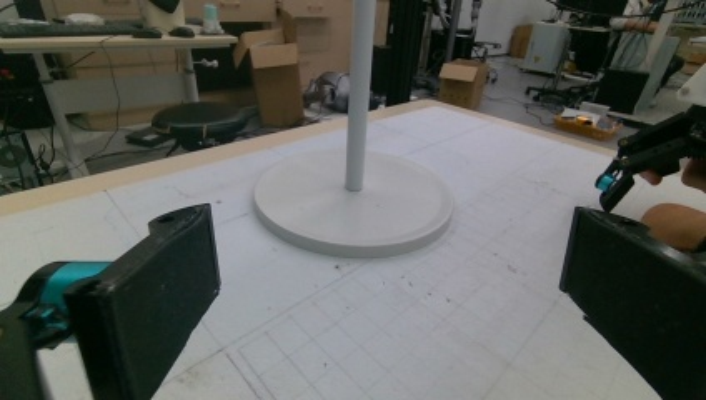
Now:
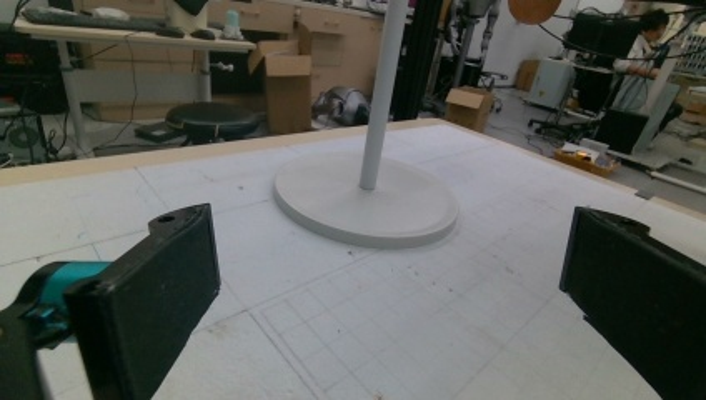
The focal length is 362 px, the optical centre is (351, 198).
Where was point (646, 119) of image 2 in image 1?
[647, 75]
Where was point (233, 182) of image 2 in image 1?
[211, 196]
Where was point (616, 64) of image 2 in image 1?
[613, 21]
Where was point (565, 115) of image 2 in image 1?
[563, 79]
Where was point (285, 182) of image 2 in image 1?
[265, 192]
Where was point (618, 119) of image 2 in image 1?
[618, 78]
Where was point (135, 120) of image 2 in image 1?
[125, 127]
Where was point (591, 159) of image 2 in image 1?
[593, 122]
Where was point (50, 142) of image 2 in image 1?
[41, 157]
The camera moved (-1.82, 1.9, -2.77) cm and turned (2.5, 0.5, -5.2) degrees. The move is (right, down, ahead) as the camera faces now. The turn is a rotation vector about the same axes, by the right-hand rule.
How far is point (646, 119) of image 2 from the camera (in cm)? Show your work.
In image 1: (647, 75)
Lens distortion: small
With the camera's turn undone = (647, 75) rotated by (-2.5, -0.5, 5.2) degrees = (647, 120)
Parallax in x = 647 − 646 = 1 px, too small to triangulate
Estimated depth ≈ 309.6 cm
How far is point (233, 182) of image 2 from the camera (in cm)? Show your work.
In image 1: (211, 196)
Lens distortion: small
With the camera's turn undone = (211, 196) rotated by (-2.5, -0.5, 5.2) degrees = (207, 199)
Parallax in x = 207 − 233 = -26 px
Pixels from centre = 207 − 351 = -144 px
Depth = (focal length × move right − pixels from centre × move ahead) / parallax = (362 × (-1.82) − (-144) × (-2.77)) / (-26) = (-658.84 − 398.88) / (-26) = -1057.72 / (-26) = 40.7 cm
